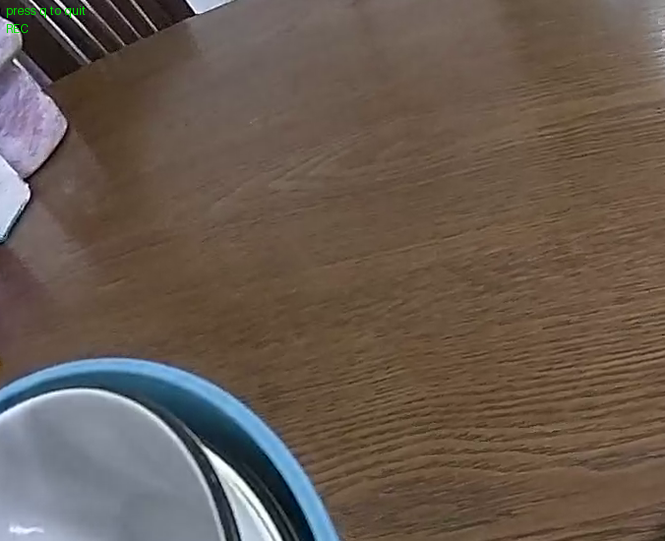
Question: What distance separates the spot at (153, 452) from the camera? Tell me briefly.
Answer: I'd say 0.134m.

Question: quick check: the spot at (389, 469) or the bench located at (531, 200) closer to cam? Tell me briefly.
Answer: The spot at (389, 469) is in front.

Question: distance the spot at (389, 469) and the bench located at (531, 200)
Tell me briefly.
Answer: That's roughly 0.154m.

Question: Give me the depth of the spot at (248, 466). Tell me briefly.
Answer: That's 0.132m.

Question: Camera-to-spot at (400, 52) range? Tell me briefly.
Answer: It's roughly 0.496m from the lens.

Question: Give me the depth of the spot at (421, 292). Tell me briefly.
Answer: I'd estimate 0.332m.

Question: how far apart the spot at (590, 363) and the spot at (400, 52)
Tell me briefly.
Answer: The distance is about 0.296m.

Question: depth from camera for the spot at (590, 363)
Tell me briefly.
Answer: The depth is 0.274m.

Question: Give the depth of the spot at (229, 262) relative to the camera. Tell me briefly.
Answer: Approximately 0.403m.

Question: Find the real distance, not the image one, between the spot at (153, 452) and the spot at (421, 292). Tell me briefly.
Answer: roughly 0.213m

